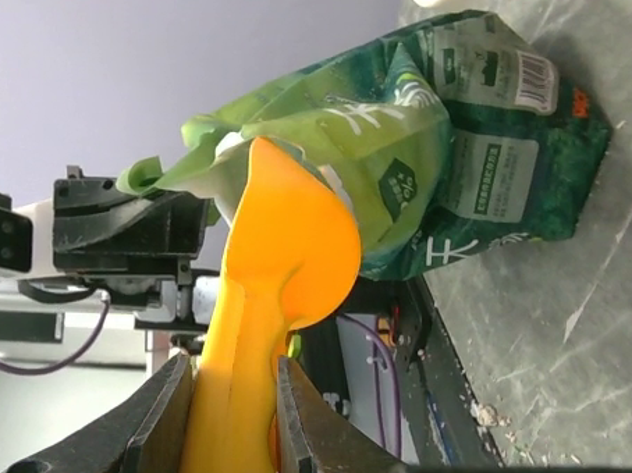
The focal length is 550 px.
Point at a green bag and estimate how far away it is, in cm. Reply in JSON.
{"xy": [458, 148], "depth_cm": 29.3}
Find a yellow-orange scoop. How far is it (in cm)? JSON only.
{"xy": [291, 260], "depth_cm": 18.3}
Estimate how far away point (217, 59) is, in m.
0.727
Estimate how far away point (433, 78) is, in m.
0.285
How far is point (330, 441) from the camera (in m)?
0.087
